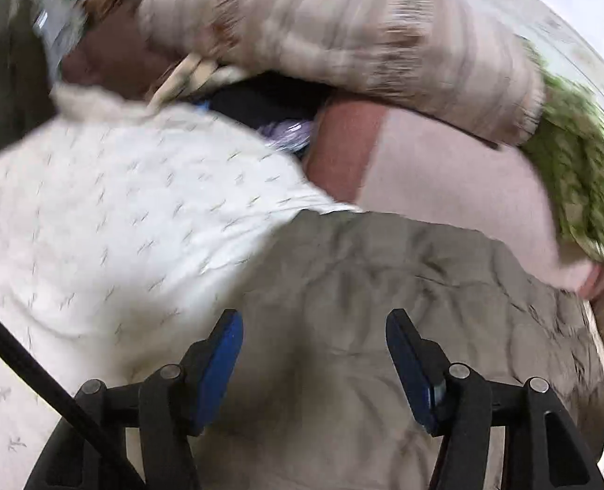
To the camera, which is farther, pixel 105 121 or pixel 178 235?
pixel 105 121

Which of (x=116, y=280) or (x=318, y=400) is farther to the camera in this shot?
(x=116, y=280)

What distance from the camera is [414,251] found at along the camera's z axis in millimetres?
264

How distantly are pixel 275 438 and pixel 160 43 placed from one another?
2.017 ft

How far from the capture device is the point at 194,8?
0.341 m

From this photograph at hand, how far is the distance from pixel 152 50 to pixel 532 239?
79.3cm

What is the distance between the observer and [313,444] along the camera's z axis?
0.139m

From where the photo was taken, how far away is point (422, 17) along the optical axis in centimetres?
32.1

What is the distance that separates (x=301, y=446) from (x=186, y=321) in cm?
16.4

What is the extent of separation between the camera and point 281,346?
0.184m

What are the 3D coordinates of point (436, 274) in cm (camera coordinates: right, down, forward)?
(12.4, 2.8, 24.5)

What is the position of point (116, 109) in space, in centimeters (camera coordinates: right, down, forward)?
(-32.7, -23.3, 38.5)

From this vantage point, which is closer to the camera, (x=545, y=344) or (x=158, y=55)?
(x=545, y=344)

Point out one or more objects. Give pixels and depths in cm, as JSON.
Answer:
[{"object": "white sheet", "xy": [107, 216], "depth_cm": 29.7}]

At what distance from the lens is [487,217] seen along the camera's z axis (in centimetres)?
43.5

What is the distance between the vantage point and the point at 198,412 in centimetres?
6.7

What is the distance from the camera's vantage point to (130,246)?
0.284 meters

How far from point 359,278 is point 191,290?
0.166 meters
